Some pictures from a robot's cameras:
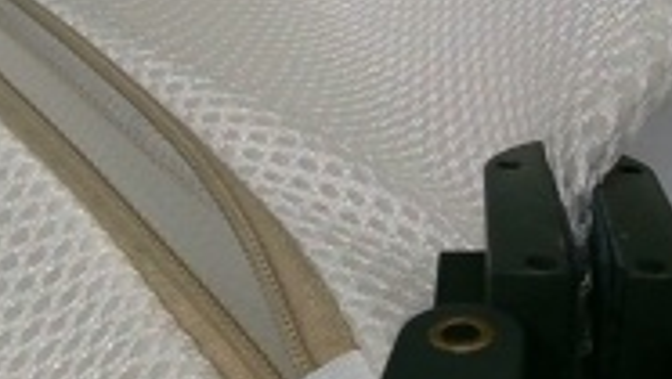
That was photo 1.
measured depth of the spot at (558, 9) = 16.3 cm
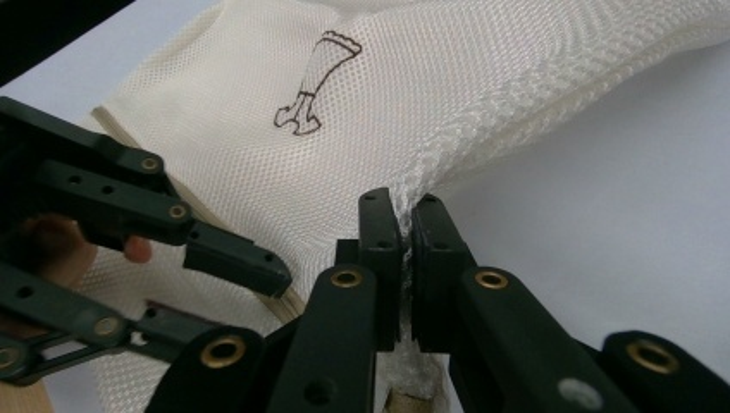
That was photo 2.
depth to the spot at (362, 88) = 22.7 cm
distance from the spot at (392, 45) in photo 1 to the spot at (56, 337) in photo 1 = 9.8 cm
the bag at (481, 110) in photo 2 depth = 11.0 cm
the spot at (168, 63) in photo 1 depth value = 16.0 cm
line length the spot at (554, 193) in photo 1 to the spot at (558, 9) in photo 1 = 8.4 cm
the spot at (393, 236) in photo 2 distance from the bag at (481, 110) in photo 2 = 5.3 cm
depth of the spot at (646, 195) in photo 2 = 16.4 cm
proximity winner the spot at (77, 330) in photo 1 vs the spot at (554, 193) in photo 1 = the spot at (554, 193) in photo 1
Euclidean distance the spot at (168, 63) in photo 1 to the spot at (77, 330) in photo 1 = 5.4 cm
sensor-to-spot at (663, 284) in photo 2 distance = 14.3 cm
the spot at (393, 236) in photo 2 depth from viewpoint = 8.2 cm
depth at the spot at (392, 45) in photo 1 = 18.9 cm
